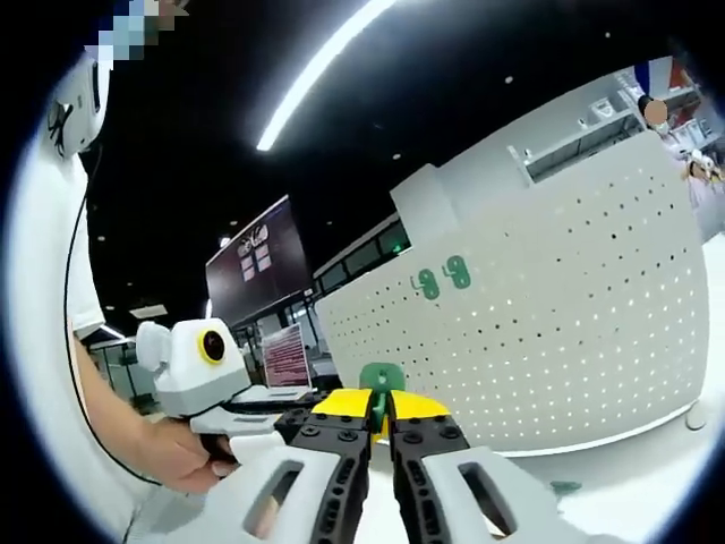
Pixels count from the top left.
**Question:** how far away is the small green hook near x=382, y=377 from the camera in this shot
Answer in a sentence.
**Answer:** The distance from the camera to the small green hook near x=382, y=377 is 11.7 cm.

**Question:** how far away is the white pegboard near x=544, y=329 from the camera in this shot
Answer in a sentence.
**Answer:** The distance from the camera to the white pegboard near x=544, y=329 is 23.3 cm.

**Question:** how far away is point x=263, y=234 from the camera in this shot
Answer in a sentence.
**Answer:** The distance from the camera to point x=263, y=234 is 77.6 cm.

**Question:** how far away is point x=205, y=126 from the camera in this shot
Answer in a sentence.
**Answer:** The distance from the camera to point x=205, y=126 is 129.2 cm.

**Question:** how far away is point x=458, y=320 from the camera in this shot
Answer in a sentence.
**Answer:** The distance from the camera to point x=458, y=320 is 31.5 cm.

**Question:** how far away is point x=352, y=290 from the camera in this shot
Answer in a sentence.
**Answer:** The distance from the camera to point x=352, y=290 is 45.5 cm.

